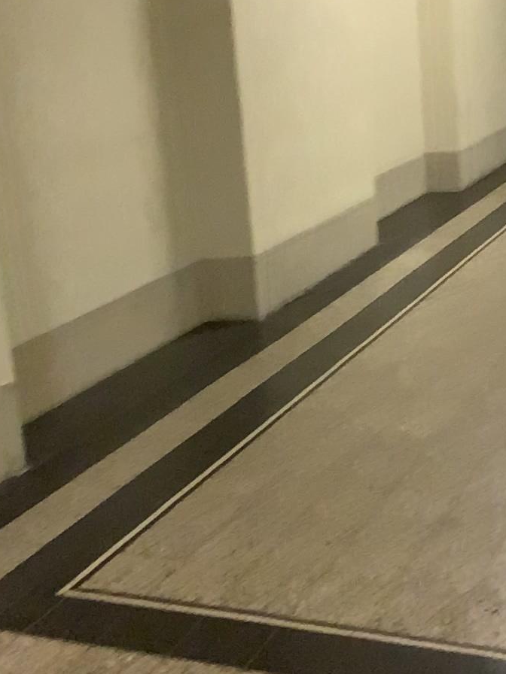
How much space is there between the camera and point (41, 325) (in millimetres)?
4668

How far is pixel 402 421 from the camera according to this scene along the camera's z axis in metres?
4.21

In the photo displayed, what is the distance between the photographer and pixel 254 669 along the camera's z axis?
277 cm

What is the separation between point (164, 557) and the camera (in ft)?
11.0

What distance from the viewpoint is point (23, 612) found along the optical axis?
3.11 metres

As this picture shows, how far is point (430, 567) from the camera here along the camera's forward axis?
3.14 m

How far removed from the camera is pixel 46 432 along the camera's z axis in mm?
4417

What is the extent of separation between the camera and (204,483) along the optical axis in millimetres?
3821

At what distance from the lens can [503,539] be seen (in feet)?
10.7
